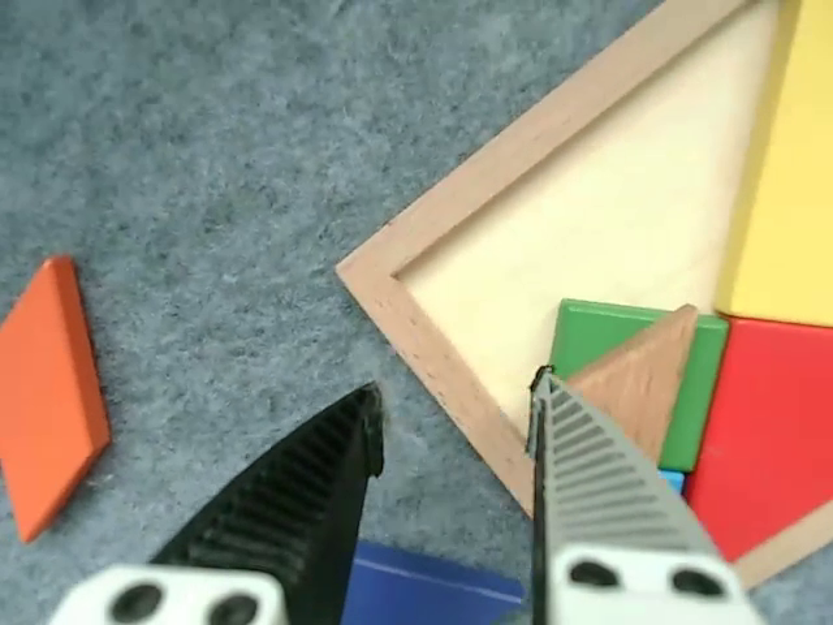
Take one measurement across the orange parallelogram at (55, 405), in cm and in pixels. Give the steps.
Actual size ≈ 6.8 cm
Edge pixels: (55, 257), (55, 516)
Apparent size = 516 - 257 = 259 px
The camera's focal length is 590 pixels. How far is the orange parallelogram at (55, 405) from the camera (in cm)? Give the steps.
Depth = focal length × actual size / apparent size = 590 × 6.8 / 259 = 15.5 cm
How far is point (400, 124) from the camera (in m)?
0.134
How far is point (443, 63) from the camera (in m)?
0.131
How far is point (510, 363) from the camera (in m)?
0.141
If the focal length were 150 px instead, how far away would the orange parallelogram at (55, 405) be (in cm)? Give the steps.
Depth = focal length × actual size / apparent size = 150 × 6.8 / 259 = 3.9 cm
